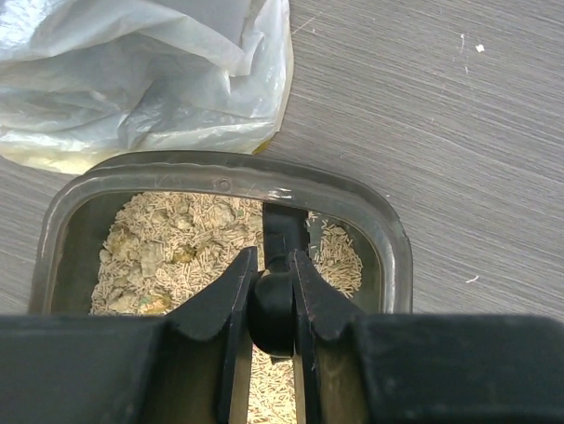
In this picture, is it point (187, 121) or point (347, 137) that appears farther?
point (347, 137)

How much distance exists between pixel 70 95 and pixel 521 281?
1.236 feet

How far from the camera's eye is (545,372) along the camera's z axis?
0.031 meters

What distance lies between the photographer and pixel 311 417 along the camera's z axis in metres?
0.071

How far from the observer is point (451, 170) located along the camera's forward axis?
325 mm

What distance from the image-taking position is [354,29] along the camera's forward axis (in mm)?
339

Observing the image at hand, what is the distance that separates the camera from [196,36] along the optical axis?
192 millimetres

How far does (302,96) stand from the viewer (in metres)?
0.333

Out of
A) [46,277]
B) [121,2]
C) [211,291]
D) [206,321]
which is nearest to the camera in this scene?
[206,321]

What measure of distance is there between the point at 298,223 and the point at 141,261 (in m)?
0.149

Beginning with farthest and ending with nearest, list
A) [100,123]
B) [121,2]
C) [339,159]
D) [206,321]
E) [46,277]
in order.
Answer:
1. [339,159]
2. [100,123]
3. [46,277]
4. [121,2]
5. [206,321]

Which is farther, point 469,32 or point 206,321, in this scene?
point 469,32

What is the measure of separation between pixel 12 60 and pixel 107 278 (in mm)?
199

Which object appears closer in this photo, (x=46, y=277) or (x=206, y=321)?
(x=206, y=321)

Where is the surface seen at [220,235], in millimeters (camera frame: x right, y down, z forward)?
(-52, 19, 305)

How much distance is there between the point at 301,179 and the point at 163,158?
0.294 ft

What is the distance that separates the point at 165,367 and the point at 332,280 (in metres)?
0.284

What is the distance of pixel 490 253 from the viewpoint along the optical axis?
318 millimetres

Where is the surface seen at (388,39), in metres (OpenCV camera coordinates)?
(0.099, -0.159, 0.337)

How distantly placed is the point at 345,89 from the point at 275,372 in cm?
25.3

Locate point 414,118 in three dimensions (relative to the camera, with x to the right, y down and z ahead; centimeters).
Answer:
(12.0, -8.4, 33.0)

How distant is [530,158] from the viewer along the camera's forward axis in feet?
1.068

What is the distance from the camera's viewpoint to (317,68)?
33.5 centimetres
